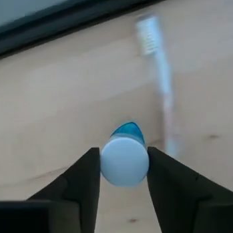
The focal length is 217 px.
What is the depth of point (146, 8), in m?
0.181
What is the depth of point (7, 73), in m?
0.192
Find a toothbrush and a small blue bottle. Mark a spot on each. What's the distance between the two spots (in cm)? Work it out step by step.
Toothbrush: at (159, 81), depth ≈ 17.9 cm
Small blue bottle: at (124, 158), depth ≈ 9.7 cm
Gap across the image ≈ 6.1 cm
Depth gap = 17.9 - 9.7 = 8.2 cm
Straight-line distance = √(gap across the image² + depth gap²) = √(6.1² + 8.2²) = 10.2 cm
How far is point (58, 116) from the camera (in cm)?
18.7
